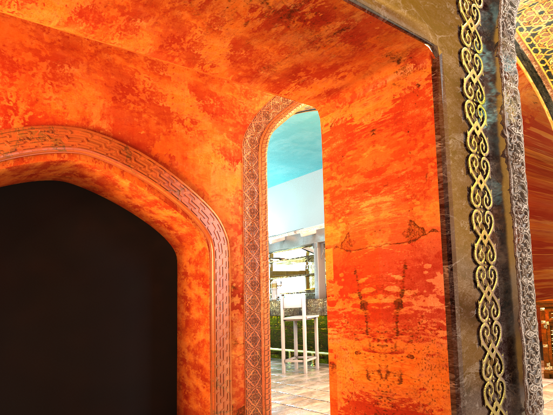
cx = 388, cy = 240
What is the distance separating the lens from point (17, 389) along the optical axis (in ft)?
14.0

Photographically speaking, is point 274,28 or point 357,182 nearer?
point 274,28

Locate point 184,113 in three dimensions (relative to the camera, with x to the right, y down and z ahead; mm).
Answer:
(-2159, -1338, 4839)

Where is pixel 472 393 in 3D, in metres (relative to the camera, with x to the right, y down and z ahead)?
(0.49, 0.86, 2.58)

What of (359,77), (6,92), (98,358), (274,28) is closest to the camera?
(274,28)

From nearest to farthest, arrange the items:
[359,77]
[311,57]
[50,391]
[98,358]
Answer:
1. [311,57]
2. [359,77]
3. [50,391]
4. [98,358]

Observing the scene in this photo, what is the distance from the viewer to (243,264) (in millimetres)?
5137

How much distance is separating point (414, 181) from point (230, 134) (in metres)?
3.22

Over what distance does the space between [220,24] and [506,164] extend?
186 centimetres

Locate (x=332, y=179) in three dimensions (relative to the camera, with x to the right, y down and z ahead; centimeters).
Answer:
(-40, -44, 332)

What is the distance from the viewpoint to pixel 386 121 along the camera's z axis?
2.97 m

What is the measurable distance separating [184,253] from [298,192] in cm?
707

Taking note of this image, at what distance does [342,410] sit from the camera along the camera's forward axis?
314 centimetres

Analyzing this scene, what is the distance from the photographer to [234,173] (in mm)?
5186

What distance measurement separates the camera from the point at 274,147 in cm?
965

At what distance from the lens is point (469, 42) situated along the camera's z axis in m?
2.96

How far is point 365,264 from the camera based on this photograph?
3.04 meters

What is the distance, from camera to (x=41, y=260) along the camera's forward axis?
4.49m

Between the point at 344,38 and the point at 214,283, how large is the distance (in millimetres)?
3198

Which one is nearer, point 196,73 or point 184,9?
point 184,9

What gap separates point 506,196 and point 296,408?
3.73 meters

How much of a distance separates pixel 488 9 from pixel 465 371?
2416 millimetres

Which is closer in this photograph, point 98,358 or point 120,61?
point 120,61
